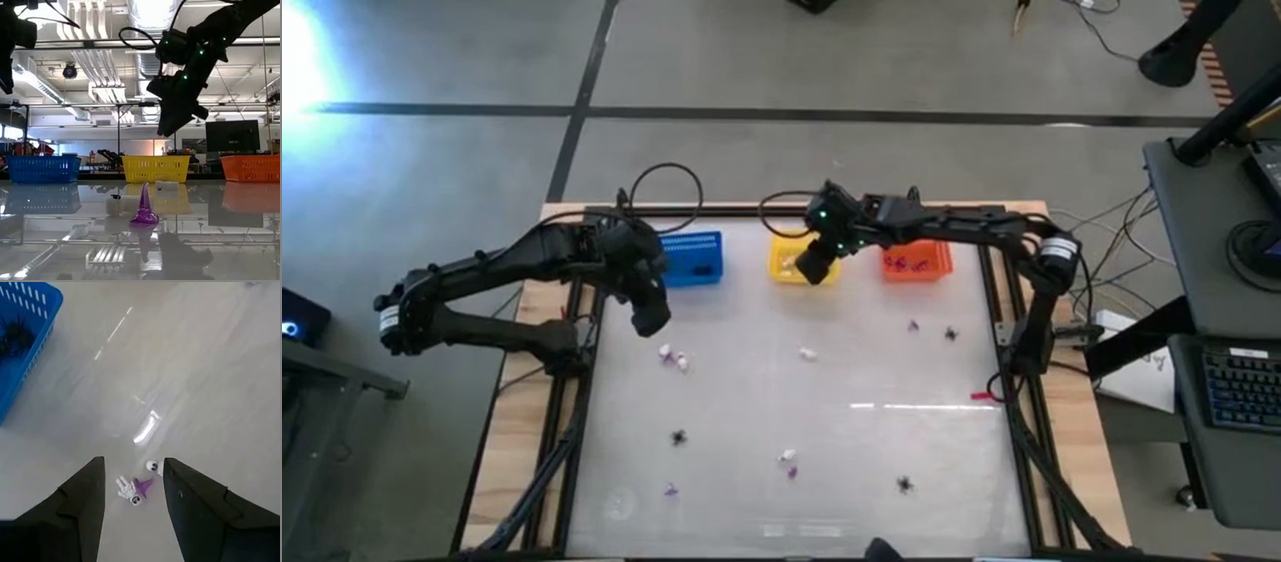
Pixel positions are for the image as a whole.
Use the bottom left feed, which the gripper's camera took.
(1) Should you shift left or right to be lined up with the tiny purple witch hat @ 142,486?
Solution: Right
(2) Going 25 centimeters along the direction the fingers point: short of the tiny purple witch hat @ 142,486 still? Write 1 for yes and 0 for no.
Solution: 0
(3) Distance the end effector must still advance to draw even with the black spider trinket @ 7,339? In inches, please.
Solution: Approx. 7.0 inches
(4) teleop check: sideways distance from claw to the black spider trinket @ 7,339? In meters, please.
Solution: 0.120 meters to the left
